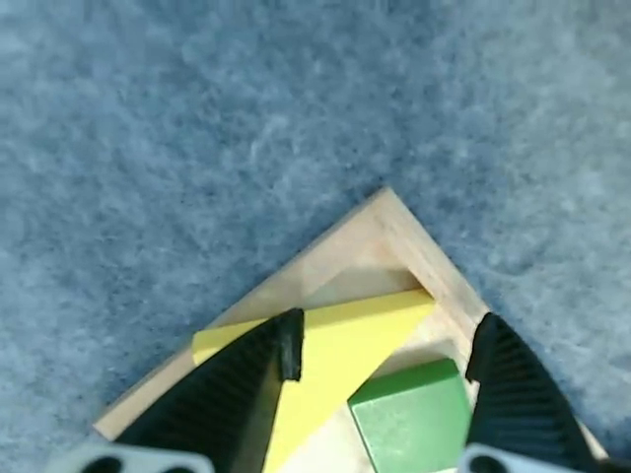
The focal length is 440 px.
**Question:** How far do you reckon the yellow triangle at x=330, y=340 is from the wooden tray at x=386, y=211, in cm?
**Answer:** 4 cm

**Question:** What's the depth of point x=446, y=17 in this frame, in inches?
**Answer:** 4 in

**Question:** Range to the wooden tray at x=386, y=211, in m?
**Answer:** 0.12 m

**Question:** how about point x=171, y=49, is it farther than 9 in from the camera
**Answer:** No

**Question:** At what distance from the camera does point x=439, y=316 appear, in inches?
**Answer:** 5 in

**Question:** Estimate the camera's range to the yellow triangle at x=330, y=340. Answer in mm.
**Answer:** 125 mm

